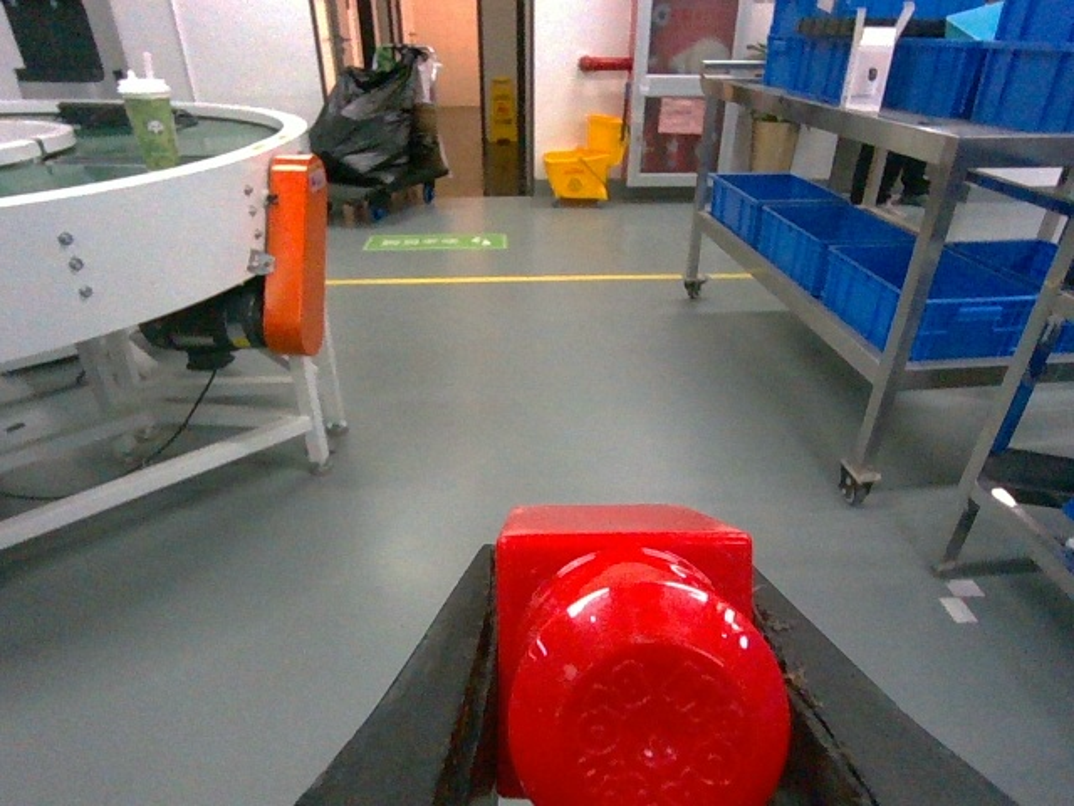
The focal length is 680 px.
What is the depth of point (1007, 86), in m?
1.53
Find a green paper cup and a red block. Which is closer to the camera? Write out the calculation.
Green paper cup: pixel (148, 121), depth ≈ 130.9 cm
Red block: pixel (628, 662), depth ≈ 6.3 cm
Depths: 6.3 < 130.9
Closer: red block
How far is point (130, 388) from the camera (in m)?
1.86
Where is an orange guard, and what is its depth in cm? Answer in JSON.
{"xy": [296, 256], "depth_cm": 146.1}
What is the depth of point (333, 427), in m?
2.03
